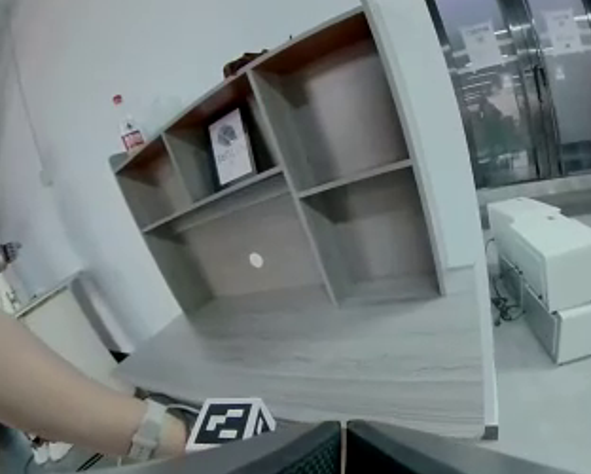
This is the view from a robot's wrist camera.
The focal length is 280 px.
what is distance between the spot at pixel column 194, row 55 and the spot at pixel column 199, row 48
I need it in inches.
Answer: 1.2
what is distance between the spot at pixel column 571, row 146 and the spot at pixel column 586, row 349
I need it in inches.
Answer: 105.2
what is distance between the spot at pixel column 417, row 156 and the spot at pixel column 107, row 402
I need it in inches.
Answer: 22.8
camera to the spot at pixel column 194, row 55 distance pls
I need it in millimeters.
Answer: 767
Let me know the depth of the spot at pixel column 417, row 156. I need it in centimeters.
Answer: 47.9
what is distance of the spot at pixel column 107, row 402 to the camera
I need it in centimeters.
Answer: 26.3
